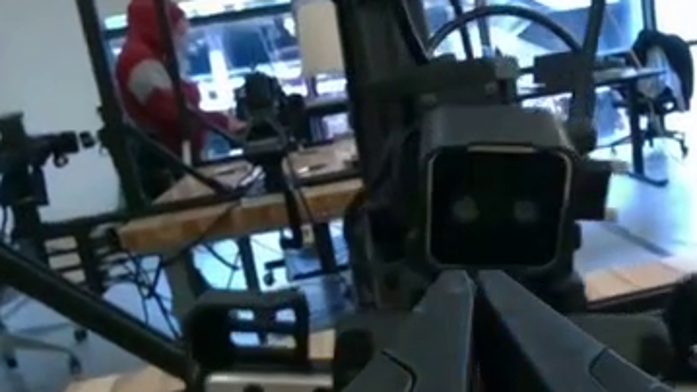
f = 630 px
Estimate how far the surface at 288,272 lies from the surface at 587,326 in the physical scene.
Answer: Roughly 9.5 feet.
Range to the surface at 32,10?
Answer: Roughly 12.2 feet.
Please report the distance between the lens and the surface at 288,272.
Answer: Roughly 9.9 feet.
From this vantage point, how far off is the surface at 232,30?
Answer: Roughly 13.4 feet.
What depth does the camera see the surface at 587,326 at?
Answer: Roughly 0.5 feet.
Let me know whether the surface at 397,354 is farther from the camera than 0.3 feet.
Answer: No.
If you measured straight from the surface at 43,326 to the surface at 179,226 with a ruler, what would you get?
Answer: Roughly 6.8 feet.
